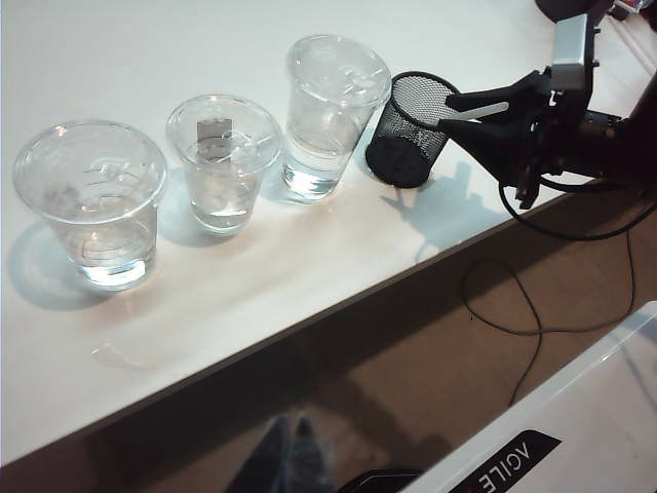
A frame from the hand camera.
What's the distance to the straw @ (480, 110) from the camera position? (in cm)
~45.6 cm
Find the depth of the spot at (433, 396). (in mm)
~1253 mm
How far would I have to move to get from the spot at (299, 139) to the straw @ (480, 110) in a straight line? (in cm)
~17.9 cm
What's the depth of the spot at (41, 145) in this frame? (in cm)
~32.3 cm
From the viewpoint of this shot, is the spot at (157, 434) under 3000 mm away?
yes
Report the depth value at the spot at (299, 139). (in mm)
~449 mm
